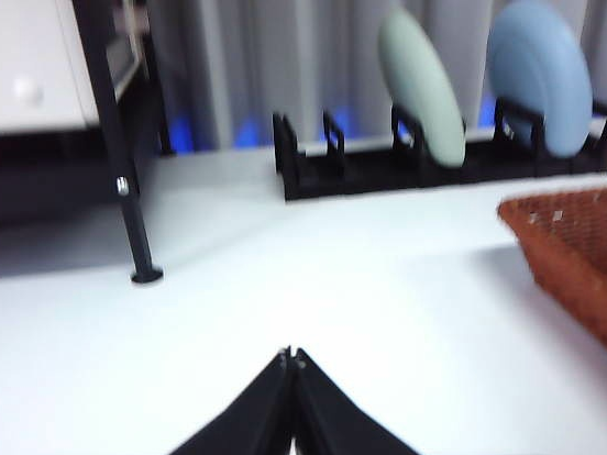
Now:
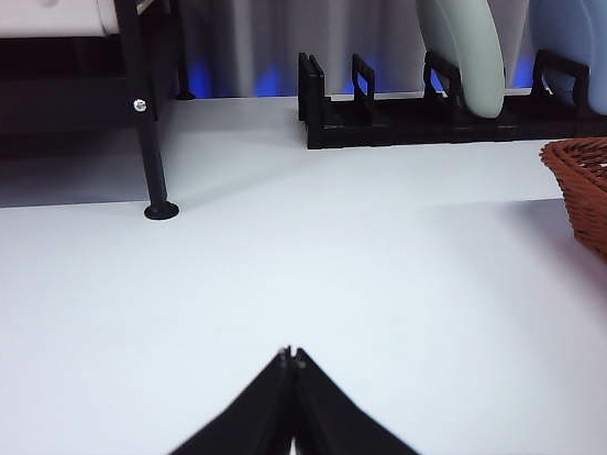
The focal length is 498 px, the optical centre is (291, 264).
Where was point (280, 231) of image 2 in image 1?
[260, 290]
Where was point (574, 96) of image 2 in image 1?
[532, 140]
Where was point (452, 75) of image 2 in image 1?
[416, 129]
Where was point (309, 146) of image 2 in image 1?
[287, 198]
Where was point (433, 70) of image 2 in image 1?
[400, 122]
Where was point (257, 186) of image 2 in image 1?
[238, 244]
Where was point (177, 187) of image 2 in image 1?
[161, 249]
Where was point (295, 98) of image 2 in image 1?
[272, 151]
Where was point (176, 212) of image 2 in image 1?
[161, 274]
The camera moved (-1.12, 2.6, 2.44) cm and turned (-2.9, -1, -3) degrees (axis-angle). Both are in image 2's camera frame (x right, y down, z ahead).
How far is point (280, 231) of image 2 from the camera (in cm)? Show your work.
Same point in image 1: (260, 290)
Lens distortion: small
With the camera's turn undone = (260, 290) rotated by (2.9, 1, 3) degrees = (268, 263)
Disparity in y = 263 - 231 = 32 px
Pixels from centre = 263 - 264 = -1 px
Depth = (focal length × move down - pixels from centre × move ahead) / disparity = (498 × 2.6 - (-1) × 2.44) / 32 = (1294.8 - (-2.44)) / 32 = 1297.24 / 32 = 40.5 cm
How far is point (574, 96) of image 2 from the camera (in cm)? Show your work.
Same point in image 1: (532, 140)
Lens distortion: small
With the camera's turn undone = (532, 140) rotated by (2.9, 1, 3) degrees = (553, 125)
Disparity in y = 125 - 96 = 29 px
Pixels from centre = 125 - 264 = -139 px
Depth = (focal length × move down - pixels from centre × move ahead) / disparity = (498 × 2.6 - (-139) × 2.44) / 29 = (1294.8 - (-339.16)) / 29 = 1633.96 / 29 = 56.3 cm
